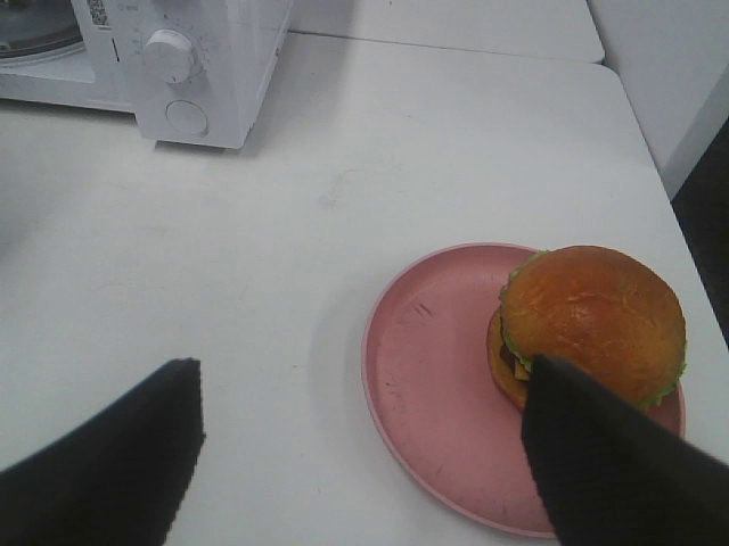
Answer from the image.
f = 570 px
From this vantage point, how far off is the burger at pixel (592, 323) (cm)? 32 cm
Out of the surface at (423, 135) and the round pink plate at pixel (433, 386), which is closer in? The round pink plate at pixel (433, 386)
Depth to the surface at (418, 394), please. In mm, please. 385 mm
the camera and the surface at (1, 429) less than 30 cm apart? No
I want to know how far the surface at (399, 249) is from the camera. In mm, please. 475 mm
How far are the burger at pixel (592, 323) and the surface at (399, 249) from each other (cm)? 19 cm
